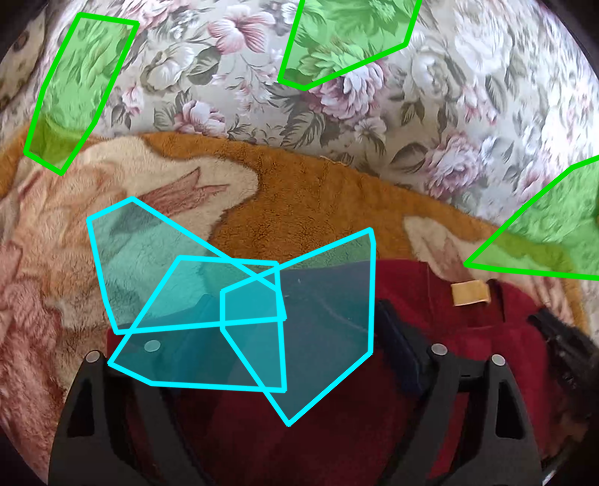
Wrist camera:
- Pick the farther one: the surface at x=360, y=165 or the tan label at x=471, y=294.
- The surface at x=360, y=165
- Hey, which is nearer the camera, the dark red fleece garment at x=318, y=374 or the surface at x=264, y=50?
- The dark red fleece garment at x=318, y=374
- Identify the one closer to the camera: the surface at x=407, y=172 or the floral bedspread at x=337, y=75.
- The floral bedspread at x=337, y=75
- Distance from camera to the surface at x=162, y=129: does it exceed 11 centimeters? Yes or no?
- Yes
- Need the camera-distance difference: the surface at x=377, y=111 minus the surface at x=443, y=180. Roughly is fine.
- About -4 centimeters
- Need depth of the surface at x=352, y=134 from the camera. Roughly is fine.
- About 20 centimeters
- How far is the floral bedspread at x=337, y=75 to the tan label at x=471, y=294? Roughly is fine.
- About 22 centimeters
